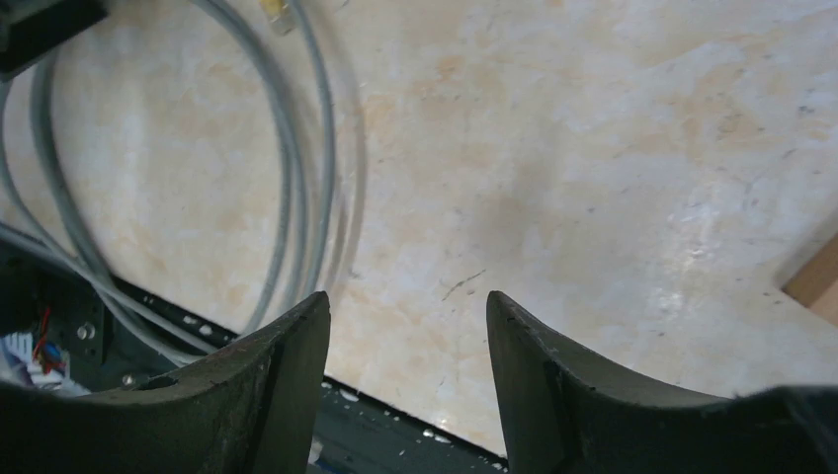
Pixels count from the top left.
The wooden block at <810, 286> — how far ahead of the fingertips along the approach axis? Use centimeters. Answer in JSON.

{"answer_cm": 1.8}

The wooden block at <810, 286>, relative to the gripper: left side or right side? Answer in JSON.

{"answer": "right"}

